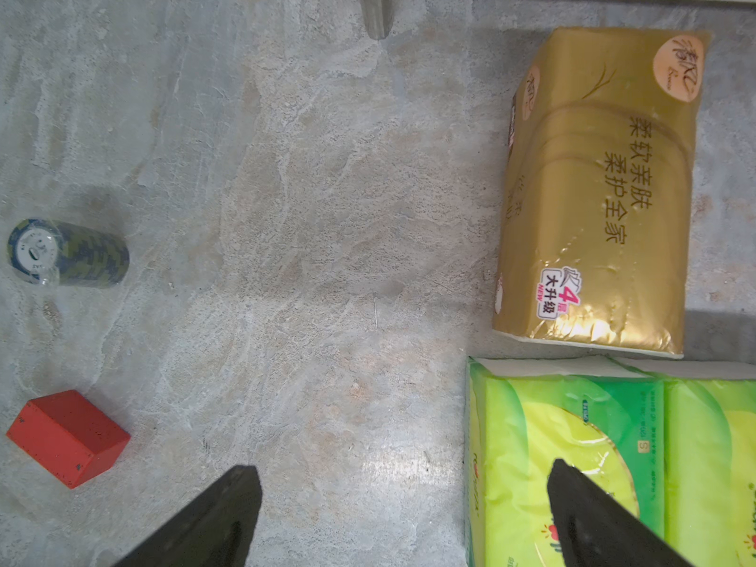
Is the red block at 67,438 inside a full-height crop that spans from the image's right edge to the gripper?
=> no
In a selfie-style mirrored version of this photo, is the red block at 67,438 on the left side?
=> no
